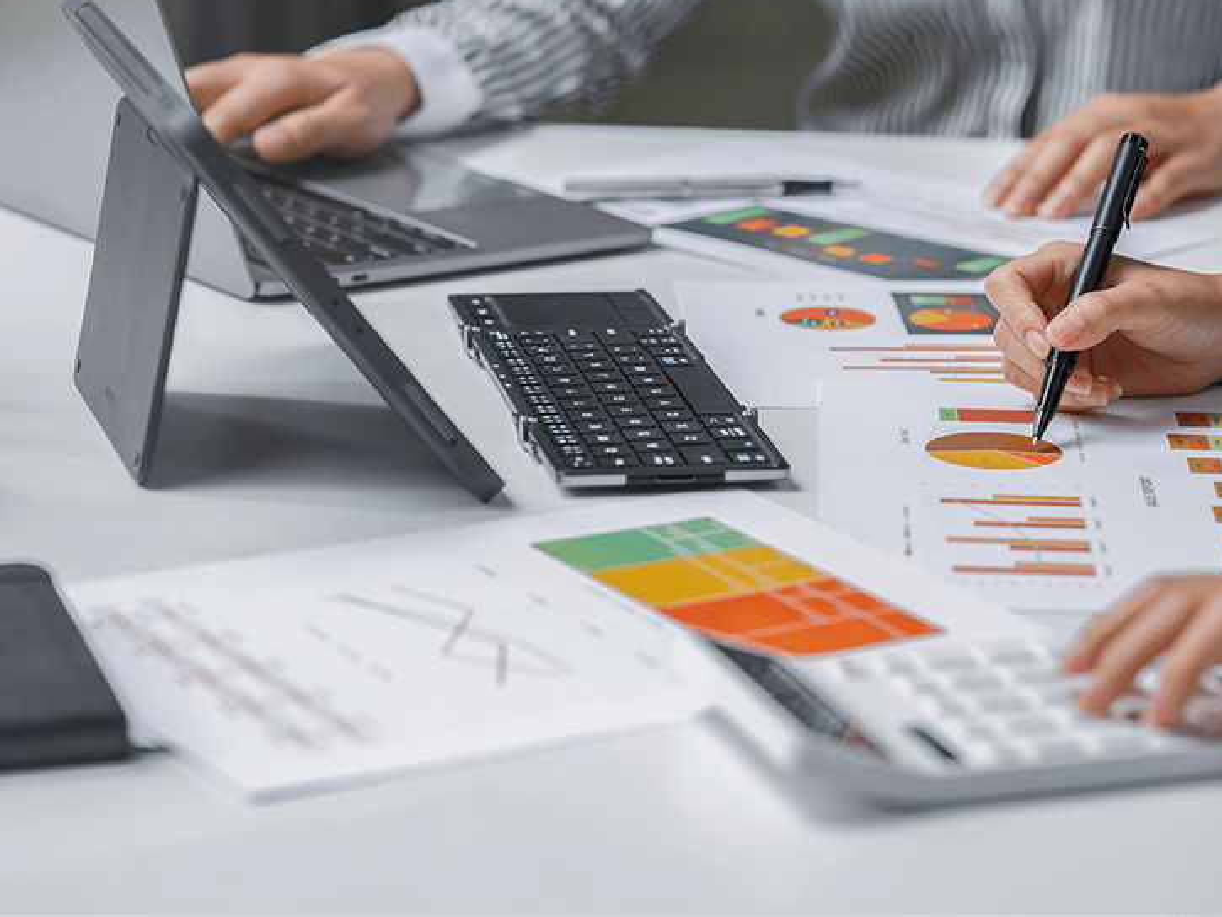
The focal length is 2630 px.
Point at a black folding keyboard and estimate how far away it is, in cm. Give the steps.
Location: (612, 391)
Edges: (450, 307), (784, 476)
Size in pixels = sqrt((784 - 450)**2 + (476 - 307)**2) = 374 px
Physical size ~ 14.2 cm
Depth = focal length * physical size / size in pixels = 2630 * 14.2 / 374 = 99.9 cm
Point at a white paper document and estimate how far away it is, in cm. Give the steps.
Location: (487, 634)
Edges: (117, 681), (1013, 621)
Size in pixels = sqrt((1013 - 117)**2 + (681 - 621)**2) = 898 px
Physical size ~ 28.2 cm
Depth = focal length * physical size / size in pixels = 2630 * 28.2 / 898 = 82.6 cm
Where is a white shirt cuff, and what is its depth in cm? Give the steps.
Location: (428, 75)
Edges: (359, 31), (472, 115)
Size in pixels = sqrt((472 - 359)**2 + (115 - 31)**2) = 141 px
Physical size ~ 7.8 cm
Depth = focal length * physical size / size in pixels = 2630 * 7.8 / 141 = 145.5 cm
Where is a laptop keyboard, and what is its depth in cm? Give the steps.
Location: (348, 230)
Edges: (258, 191), (467, 248)
Size in pixels = sqrt((467 - 258)**2 + (248 - 191)**2) = 217 px
Physical size ~ 10.1 cm
Depth = focal length * physical size / size in pixels = 2630 * 10.1 / 217 = 122.4 cm
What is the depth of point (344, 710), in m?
0.78
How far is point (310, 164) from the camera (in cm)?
138.3
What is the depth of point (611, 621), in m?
0.83
